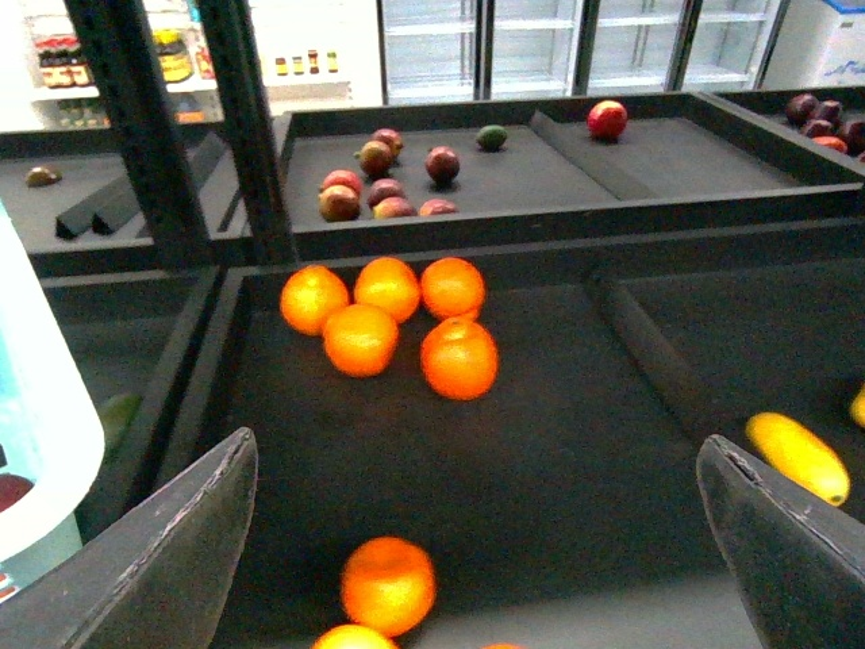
Left or right: where is the basket at [41, 418] relative to the jaws?
(a) left
(b) right
(a) left
What's the forward offset of the basket at [41, 418] from the fingertips along the tool axis?
(a) 173 mm
(b) 62 mm
(c) 104 mm
(d) 37 mm
(c) 104 mm
